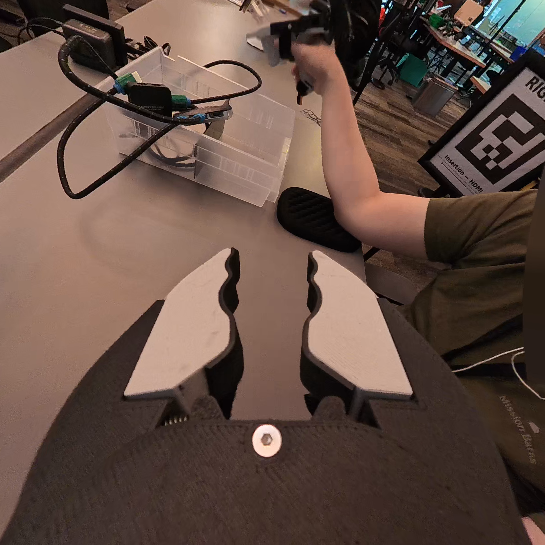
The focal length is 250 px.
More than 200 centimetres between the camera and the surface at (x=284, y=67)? No
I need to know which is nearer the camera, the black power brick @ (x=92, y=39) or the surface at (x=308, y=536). The surface at (x=308, y=536)
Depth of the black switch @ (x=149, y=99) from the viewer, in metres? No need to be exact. 0.37 metres
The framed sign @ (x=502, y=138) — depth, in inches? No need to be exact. 25 inches
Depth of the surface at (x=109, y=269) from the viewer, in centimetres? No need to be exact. 32 centimetres
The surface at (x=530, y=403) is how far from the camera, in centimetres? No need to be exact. 28 centimetres
